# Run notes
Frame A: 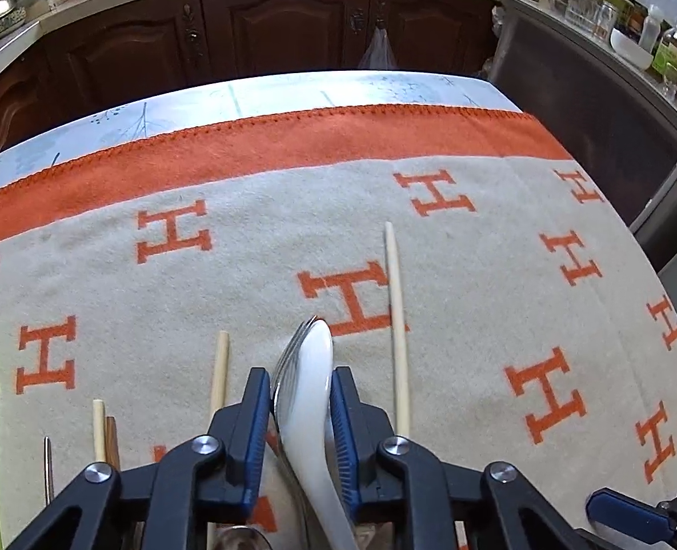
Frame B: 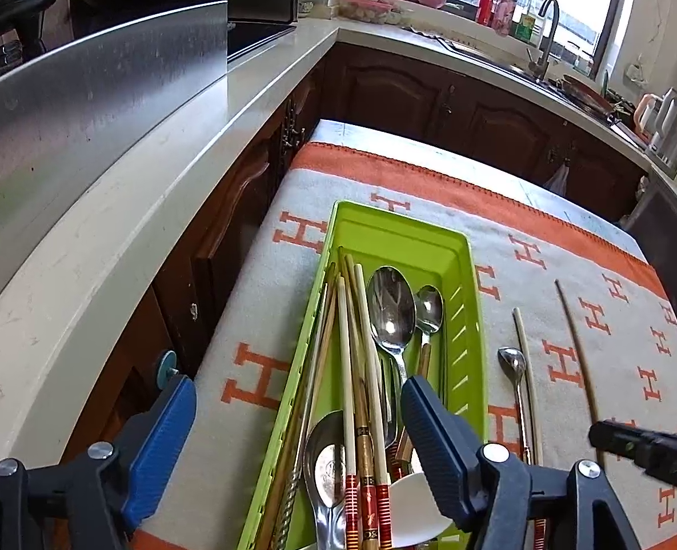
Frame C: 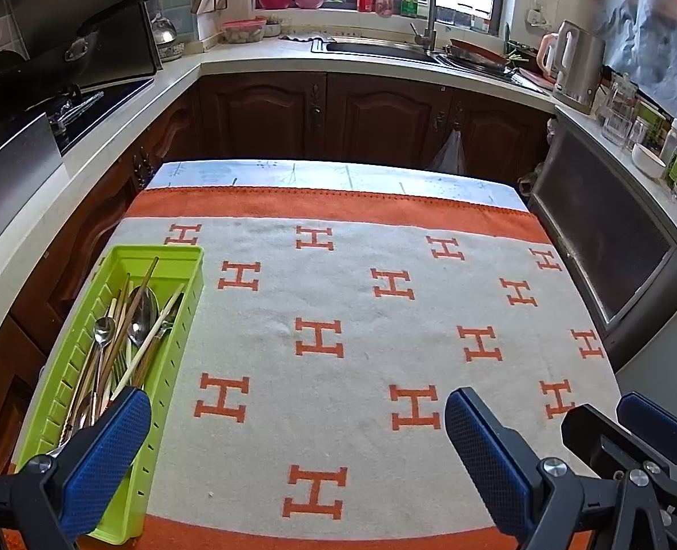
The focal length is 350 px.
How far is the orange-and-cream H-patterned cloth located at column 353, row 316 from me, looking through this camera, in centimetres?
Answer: That's 37.0 cm.
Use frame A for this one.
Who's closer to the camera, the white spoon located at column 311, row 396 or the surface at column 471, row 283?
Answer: The white spoon located at column 311, row 396.
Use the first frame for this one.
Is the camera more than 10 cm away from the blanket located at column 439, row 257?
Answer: yes
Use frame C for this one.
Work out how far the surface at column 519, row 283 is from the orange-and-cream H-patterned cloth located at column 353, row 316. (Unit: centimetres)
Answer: ~24.2 cm
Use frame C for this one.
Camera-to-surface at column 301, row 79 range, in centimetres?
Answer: About 86.1 cm from the camera.
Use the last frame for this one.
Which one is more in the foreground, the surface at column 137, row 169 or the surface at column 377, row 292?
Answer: The surface at column 377, row 292 is closer to the camera.
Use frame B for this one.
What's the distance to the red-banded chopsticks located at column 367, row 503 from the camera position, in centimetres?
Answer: 15.8 cm from the camera.
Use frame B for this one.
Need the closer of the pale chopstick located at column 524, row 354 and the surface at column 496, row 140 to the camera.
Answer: Pretty sure it's the pale chopstick located at column 524, row 354.
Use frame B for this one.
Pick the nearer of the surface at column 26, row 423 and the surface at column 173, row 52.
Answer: The surface at column 26, row 423 is closer.
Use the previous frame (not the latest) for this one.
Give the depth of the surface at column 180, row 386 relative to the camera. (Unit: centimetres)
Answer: Maybe 9.5 cm.
